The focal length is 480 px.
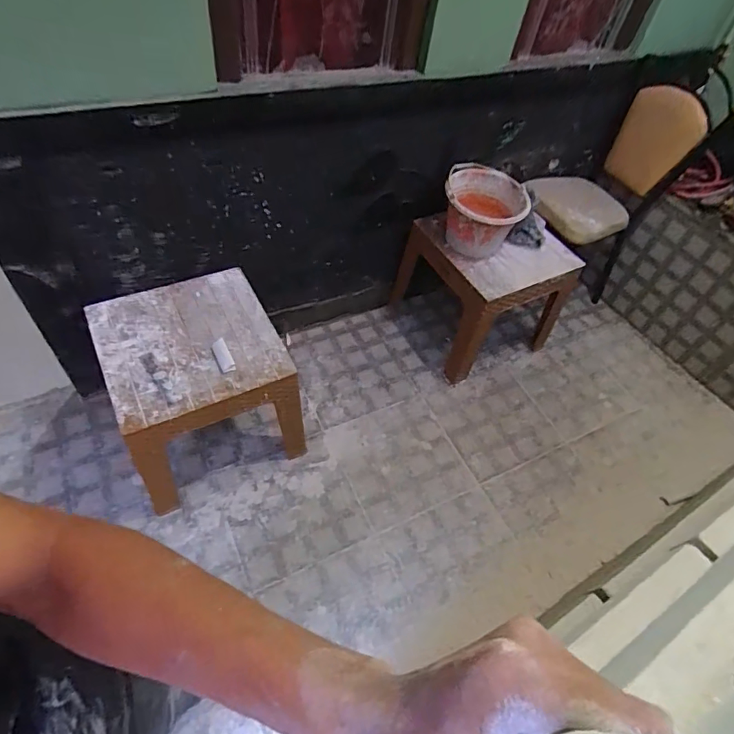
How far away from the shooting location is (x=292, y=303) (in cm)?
174.2

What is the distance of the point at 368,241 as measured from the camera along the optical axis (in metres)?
1.66

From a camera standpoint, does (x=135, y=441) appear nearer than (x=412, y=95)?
Yes

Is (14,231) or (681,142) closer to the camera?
(14,231)

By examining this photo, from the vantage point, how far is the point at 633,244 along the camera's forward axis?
1.85 metres

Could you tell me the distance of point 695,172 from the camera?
1.63 metres

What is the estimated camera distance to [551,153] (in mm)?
1739

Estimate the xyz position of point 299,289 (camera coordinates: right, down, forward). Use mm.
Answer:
(-238, -275, 1696)

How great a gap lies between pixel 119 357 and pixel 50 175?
439 millimetres

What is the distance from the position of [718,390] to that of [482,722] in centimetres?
211.9

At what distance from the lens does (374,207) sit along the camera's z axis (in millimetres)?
1562

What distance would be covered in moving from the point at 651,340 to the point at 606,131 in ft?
2.76

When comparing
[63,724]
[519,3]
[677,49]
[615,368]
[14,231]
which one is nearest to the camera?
[63,724]

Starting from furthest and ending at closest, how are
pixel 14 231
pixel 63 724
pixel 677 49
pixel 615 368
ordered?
pixel 615 368 → pixel 677 49 → pixel 14 231 → pixel 63 724

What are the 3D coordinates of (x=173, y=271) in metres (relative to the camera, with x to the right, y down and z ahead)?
(-0.566, -0.280, 1.401)

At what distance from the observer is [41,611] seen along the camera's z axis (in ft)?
0.95

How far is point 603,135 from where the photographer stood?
175.0 cm

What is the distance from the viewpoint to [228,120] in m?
1.13

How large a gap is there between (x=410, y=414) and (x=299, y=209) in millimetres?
797

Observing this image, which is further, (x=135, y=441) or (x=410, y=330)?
(x=410, y=330)

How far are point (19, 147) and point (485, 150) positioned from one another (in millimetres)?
1252

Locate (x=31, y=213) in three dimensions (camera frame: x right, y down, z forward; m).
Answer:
(-0.769, -0.351, 1.095)

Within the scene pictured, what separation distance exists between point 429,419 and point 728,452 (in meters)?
1.01
